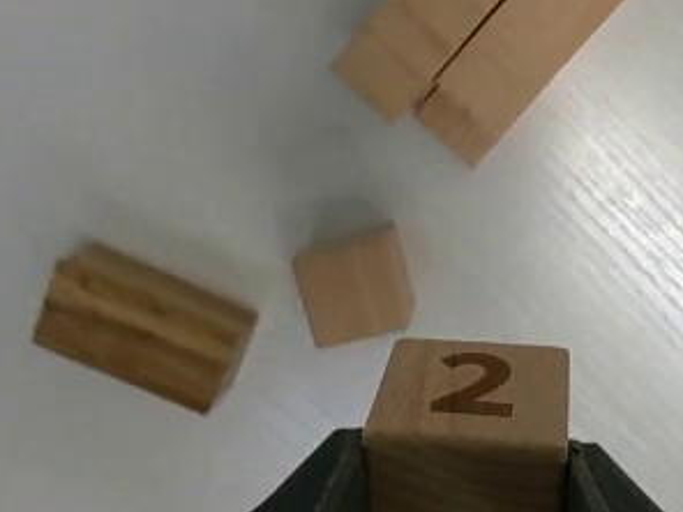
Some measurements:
**So in this shot, is the grained block at pixel (146, 326) right or left of the small plain cube at pixel (354, 282)? Answer in JSON.**
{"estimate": "left"}

**Is the small plain cube at pixel (354, 282) too wide for the robot's fingers, which open to 0.7 inches? Answer in JSON.**
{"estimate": true}

